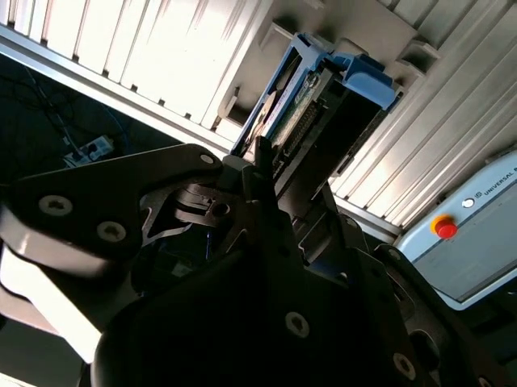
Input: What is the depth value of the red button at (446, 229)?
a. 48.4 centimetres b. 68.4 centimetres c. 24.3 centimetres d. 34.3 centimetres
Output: a. 48.4 centimetres
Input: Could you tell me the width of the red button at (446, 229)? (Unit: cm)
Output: 3.1 centimetres.
